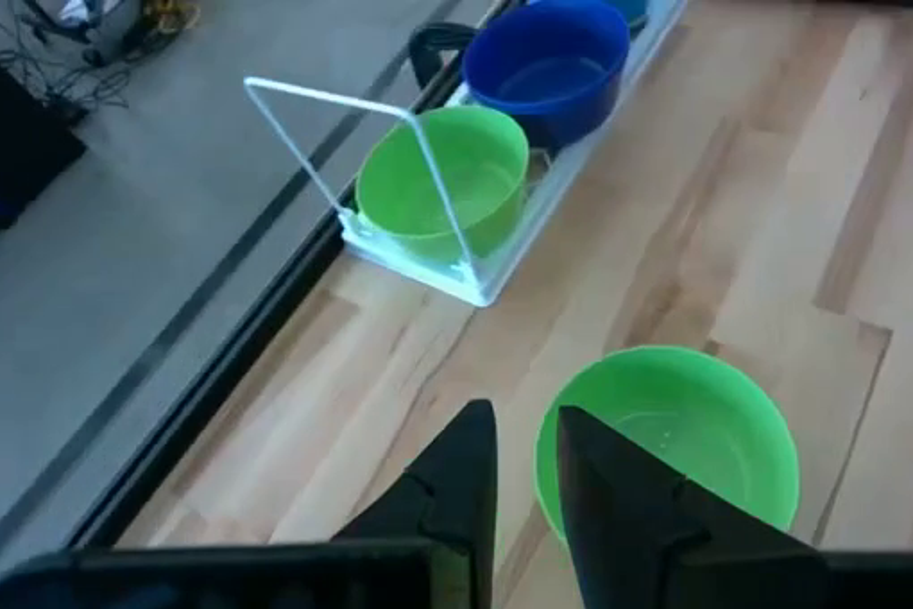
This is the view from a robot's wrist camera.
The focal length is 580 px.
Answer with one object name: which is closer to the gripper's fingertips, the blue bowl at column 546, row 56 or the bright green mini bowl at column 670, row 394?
the bright green mini bowl

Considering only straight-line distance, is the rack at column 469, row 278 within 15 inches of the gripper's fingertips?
yes

